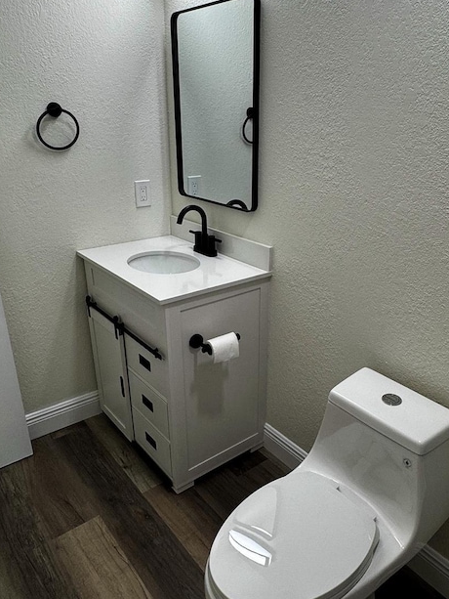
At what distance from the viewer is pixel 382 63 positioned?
4.03 ft

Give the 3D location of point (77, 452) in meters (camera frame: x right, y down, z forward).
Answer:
(-0.65, 0.68, 2.08)

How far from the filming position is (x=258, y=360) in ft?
6.22

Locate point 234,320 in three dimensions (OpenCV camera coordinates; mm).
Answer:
(42, 82, 1753)

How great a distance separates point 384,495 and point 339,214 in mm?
857

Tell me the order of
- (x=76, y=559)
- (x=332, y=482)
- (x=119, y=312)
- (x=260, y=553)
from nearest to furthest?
(x=260, y=553) → (x=332, y=482) → (x=76, y=559) → (x=119, y=312)

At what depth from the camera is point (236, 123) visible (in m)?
1.76

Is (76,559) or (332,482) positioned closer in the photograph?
(332,482)

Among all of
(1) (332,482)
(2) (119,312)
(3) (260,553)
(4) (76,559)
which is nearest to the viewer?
(3) (260,553)

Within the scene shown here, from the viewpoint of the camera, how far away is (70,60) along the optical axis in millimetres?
1814

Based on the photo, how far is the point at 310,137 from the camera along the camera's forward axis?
149 centimetres

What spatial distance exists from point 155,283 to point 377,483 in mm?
968

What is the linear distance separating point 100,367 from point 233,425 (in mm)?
721

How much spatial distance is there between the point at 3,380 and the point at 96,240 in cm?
70

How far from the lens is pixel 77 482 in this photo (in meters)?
1.91

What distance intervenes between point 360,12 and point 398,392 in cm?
110

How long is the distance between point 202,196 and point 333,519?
1387 millimetres

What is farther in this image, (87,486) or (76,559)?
(87,486)

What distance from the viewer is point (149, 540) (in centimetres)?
164

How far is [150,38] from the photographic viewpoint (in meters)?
1.96

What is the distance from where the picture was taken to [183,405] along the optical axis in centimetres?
171

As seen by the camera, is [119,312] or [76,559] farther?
[119,312]

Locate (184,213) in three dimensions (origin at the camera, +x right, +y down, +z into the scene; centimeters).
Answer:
(-17, -37, 197)
